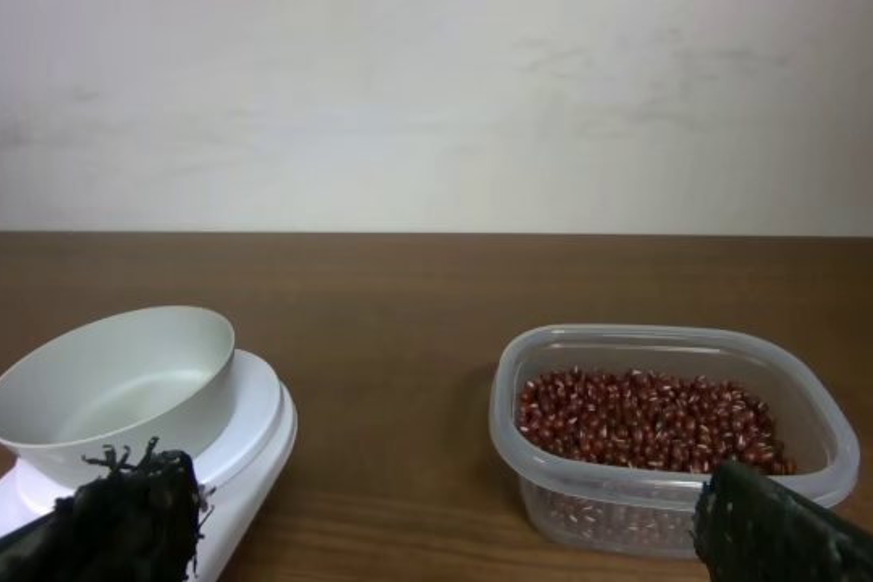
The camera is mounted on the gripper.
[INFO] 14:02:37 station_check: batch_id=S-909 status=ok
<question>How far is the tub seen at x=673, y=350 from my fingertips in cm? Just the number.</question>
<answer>24.2</answer>
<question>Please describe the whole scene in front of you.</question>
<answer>I see a brown wood-grain surface with a whitish wall behind it. On the left, an empty white bowl sits on a white, rounded base, and on the right is a translucent plastic container partly filled with shiny dark red beans. Two dark gripper tips poke in from the bottom corners.</answer>
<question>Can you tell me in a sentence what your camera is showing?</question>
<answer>A pale bowl rests on a white base to the left, and a clear plastic container of small dark red beans sits to the right on a brown wooden surface.</answer>
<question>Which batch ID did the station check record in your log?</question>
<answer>The recorded batch ID is S-909.</answer>
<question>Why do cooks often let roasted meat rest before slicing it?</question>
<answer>Resting helps the meat hold on to its juices when it is cut.</answer>
